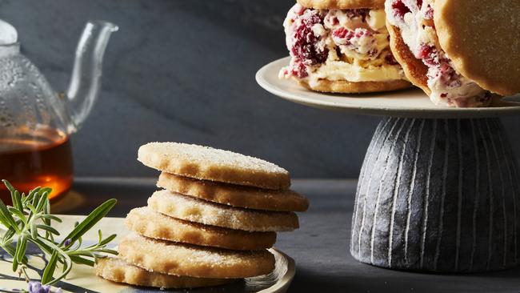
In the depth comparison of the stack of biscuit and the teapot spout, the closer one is the stack of biscuit.
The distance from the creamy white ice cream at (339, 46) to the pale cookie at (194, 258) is 135 mm.
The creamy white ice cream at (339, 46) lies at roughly 758 mm from the camera.
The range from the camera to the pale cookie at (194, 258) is 712 mm.
